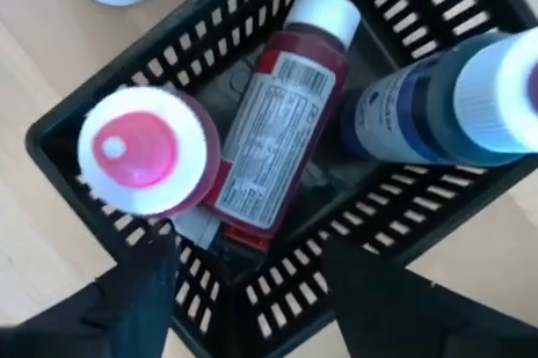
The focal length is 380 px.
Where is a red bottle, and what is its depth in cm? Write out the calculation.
Position in the image: (293, 93)
Edge pixels: (245, 92), (322, 125)
Span in the image = √((322 − 245)² + (125 − 92)²) = 84 px
True span ≈ 3.1 cm
Distance from the camera = focal length × true span / span in the image = 380 × 3.1 / 84 = 14.0 cm
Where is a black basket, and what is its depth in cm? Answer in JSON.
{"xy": [247, 316], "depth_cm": 14.9}
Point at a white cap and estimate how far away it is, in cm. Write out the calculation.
Position in the image: (325, 9)
Edge pixels: (294, 2), (357, 25)
Span in the image = √((357 − 294)² + (25 − 2)²) = 67 px
True span ≈ 2.4 cm
Distance from the camera = focal length × true span / span in the image = 380 × 2.4 / 67 = 13.6 cm
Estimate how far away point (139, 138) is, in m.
0.073
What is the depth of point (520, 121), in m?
0.084
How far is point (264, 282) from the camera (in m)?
0.165
